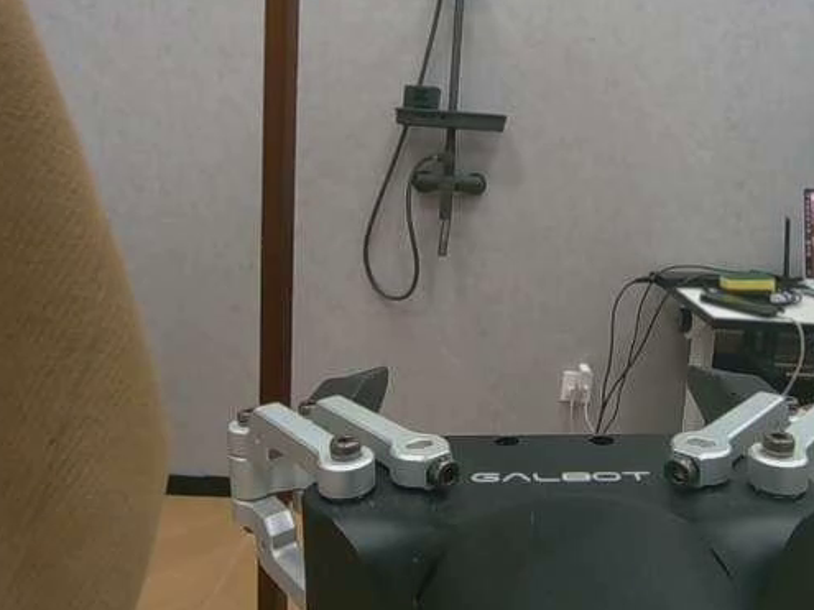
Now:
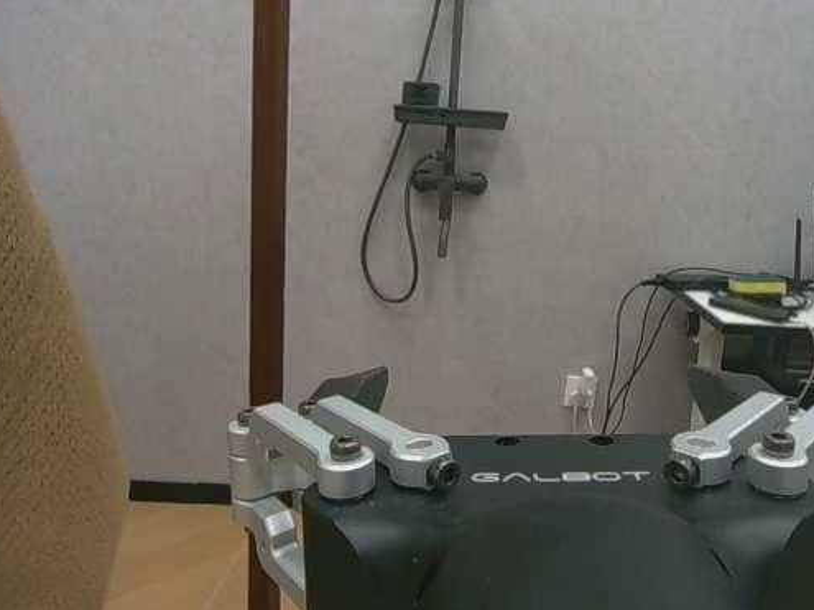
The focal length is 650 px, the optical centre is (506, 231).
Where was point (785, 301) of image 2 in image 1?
[773, 298]
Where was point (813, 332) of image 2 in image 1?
[799, 328]
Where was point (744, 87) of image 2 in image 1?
[735, 91]
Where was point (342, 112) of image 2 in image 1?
[346, 115]
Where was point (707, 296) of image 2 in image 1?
[699, 293]
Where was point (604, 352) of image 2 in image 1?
[599, 348]
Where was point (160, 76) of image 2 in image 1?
[168, 80]
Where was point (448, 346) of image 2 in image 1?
[448, 342]
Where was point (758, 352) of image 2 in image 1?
[748, 347]
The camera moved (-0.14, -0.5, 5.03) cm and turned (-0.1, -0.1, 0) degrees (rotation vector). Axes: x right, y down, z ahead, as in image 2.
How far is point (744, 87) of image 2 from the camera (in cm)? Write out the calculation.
Match in image 1: (735, 91)
Lens distortion: small
Corrected for the turn = (735, 91) rotated by (0.1, 0.1, 0) degrees = (736, 90)
Disparity in x = 736 - 744 = -8 px, too small to triangulate
Depth by eye ≈ 170.2 cm
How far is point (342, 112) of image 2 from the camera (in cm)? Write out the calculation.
Match in image 1: (346, 115)
Lens distortion: small
Corrected for the turn = (346, 115) rotated by (0.1, 0.1, 0) degrees = (347, 114)
Disparity in x = 347 - 342 = 5 px, too small to triangulate
Depth by eye ≈ 168.7 cm
